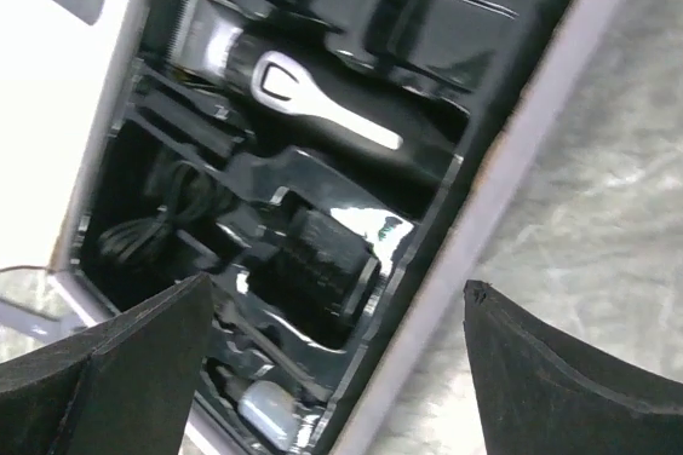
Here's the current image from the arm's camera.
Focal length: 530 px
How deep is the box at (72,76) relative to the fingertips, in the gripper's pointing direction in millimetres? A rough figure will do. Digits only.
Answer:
175
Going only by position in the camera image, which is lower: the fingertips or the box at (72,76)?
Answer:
the fingertips
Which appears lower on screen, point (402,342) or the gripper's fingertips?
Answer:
point (402,342)
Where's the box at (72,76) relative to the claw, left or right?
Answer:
left
